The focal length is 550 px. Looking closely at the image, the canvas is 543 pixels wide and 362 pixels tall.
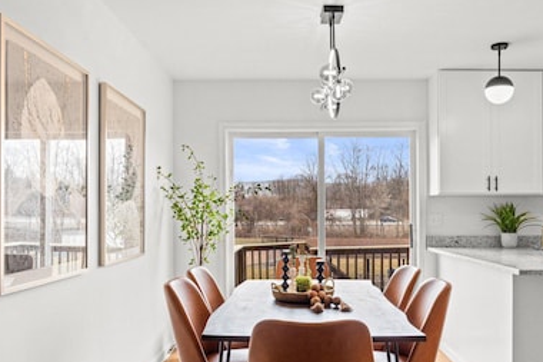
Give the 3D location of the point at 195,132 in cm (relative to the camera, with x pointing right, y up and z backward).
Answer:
(-69, 44, -509)

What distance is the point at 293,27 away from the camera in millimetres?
3619

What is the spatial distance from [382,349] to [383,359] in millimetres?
365

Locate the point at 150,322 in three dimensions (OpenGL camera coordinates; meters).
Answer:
(-0.92, -1.08, -4.23)

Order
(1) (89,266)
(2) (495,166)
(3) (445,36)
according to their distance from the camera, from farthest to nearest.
(2) (495,166) > (3) (445,36) > (1) (89,266)

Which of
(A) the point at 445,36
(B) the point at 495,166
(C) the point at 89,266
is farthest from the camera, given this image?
(B) the point at 495,166

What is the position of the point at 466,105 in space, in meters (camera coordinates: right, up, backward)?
(1.66, 0.64, -4.66)

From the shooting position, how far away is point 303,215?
5099 mm

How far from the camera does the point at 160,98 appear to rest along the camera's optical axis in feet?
15.3

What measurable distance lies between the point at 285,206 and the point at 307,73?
47.9 inches

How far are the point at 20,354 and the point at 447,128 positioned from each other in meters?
3.67

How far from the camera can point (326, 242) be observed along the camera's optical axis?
16.7 ft

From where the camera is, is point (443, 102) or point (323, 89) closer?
point (323, 89)

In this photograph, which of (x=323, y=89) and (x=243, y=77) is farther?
(x=243, y=77)

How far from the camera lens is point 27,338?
2275 millimetres

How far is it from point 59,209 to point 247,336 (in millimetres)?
1095

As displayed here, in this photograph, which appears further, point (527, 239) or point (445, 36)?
point (527, 239)

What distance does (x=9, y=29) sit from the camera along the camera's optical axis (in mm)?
2136

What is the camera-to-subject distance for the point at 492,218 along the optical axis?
4.91m

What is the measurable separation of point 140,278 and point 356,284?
156 centimetres

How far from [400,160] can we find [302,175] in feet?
3.04

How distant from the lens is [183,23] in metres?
3.58

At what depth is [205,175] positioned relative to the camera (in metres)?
5.03
